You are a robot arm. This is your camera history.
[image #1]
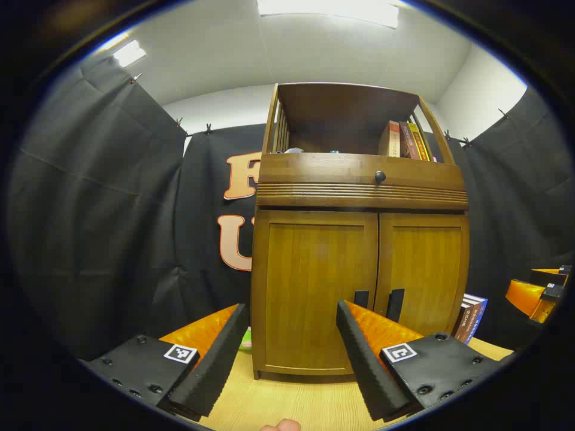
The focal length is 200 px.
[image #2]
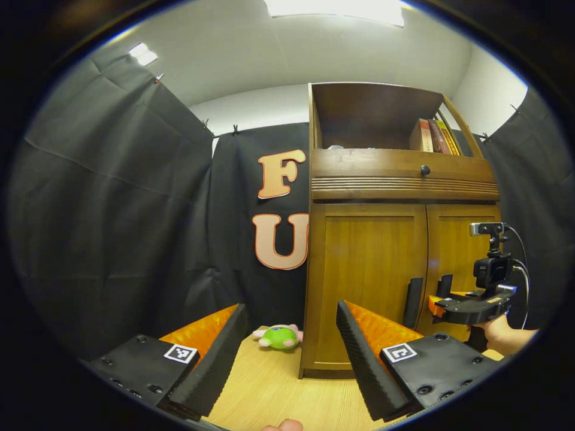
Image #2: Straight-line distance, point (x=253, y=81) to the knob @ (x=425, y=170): 111.7 in.
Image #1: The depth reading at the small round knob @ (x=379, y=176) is 15.6 in.
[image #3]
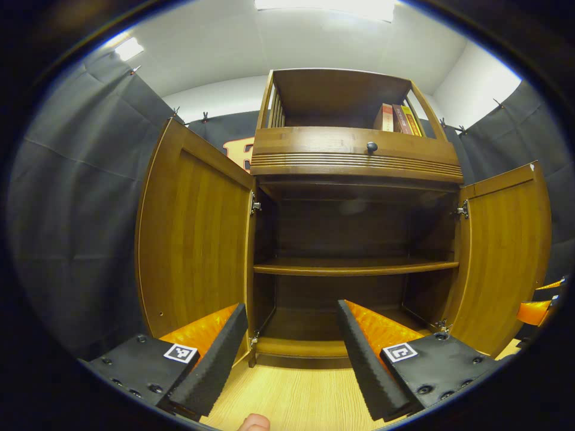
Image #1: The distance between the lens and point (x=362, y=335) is 3.5 in.
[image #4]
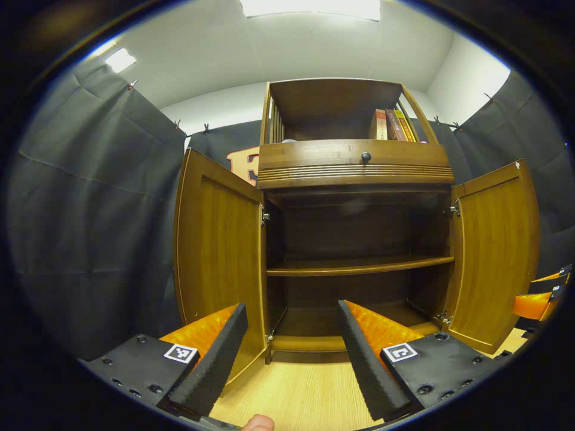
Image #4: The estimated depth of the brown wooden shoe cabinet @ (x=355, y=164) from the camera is 18.3 in.
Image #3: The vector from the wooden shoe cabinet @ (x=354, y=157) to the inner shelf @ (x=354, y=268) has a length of 11.7 in.
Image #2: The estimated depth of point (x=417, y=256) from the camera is 14.3 in.
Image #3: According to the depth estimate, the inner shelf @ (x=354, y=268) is 16.5 in from the camera.
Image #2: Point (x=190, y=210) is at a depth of 36.4 in.
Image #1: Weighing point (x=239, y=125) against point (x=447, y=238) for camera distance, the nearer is point (x=447, y=238).
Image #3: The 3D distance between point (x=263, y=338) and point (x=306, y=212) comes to 20.9 in.
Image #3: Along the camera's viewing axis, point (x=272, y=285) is 26.8 in out.
